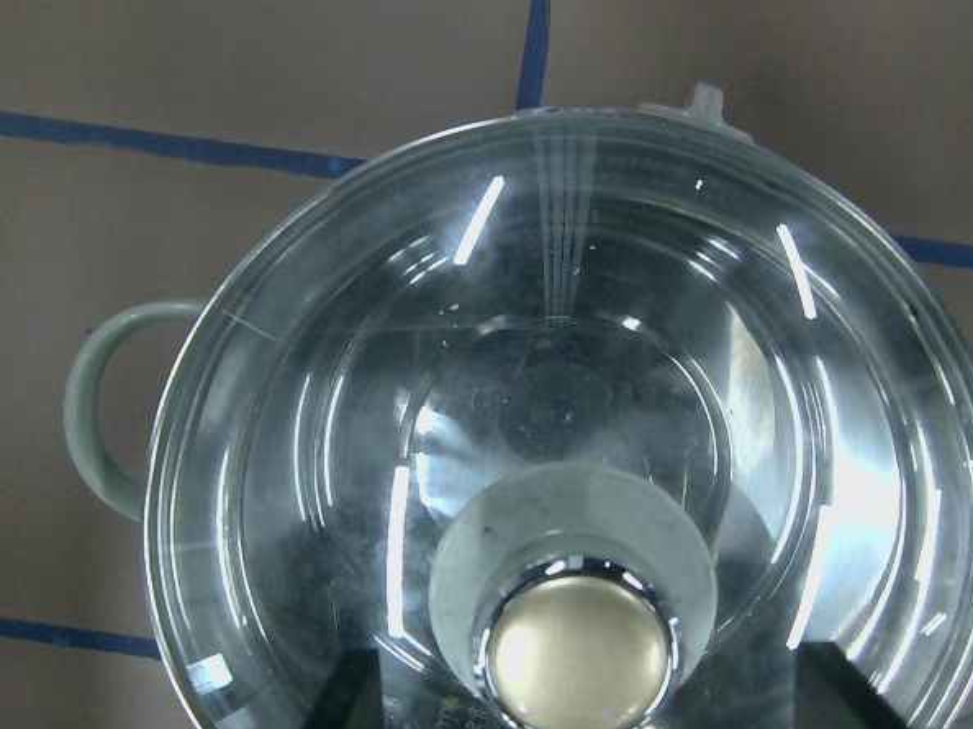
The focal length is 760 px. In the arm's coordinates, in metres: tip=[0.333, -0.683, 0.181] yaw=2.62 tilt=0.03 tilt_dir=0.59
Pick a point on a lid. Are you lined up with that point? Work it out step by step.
Lid: pixel (821, 457)
Going straight down, the gripper lands at: (584, 669)
Offset right in the image ≈ 0.074 m
Offset up in the image ≈ 0.030 m
Image right, in the arm's axes = (cos(yaw), sin(yaw)) = (cos(2.62), sin(2.62)) = (-0.867, 0.498)
Image up, in the arm's axes = (-sin(yaw), cos(yaw)) = (-0.498, -0.867)
Move = offset right × image right + offset up × image up = 0.074 × (-0.867, 0.498) + 0.030 × (-0.498, -0.867) = (-0.079, 0.011) m
New position = tip + move = (0.333, -0.683) + (-0.079, 0.011) = (0.254, -0.672) m
Length of the move = √((-0.079)² + 0.011²) = 0.080 m
Lined up (within 0.02 m)? 0.080 ≥ 0.02, so no
